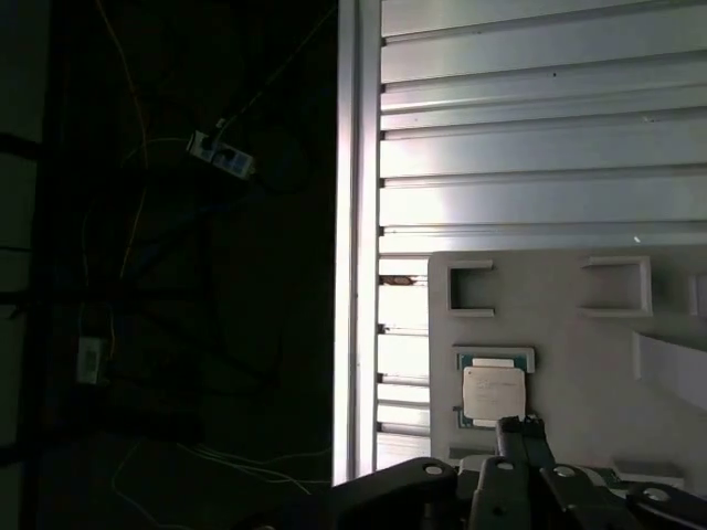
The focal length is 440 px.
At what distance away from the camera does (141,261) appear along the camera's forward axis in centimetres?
137.3

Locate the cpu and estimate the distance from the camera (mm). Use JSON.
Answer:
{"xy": [494, 393], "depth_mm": 313}

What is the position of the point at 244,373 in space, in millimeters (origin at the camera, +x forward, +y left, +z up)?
(1259, 307, -289)

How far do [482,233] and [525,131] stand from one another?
84 millimetres

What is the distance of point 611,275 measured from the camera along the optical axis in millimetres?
307

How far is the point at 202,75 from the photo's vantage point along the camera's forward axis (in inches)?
52.31

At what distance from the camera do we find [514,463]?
0.367ft

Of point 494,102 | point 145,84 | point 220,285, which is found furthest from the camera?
point 145,84

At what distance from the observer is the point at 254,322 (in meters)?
1.254

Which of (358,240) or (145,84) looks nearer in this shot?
(358,240)

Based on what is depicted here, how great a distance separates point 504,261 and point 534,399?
0.104 meters

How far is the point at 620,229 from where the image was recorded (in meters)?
0.313

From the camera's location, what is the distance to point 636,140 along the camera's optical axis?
31.2 centimetres

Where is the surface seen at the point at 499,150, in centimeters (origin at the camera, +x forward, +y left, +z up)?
(33.8, -11.5, 9.5)

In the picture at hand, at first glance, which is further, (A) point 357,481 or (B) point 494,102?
(B) point 494,102

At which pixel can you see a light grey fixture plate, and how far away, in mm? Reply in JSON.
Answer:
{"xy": [574, 332], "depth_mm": 313}

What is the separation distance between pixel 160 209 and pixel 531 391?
129.9cm

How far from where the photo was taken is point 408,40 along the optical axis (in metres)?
0.361

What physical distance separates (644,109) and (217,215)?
3.818 ft
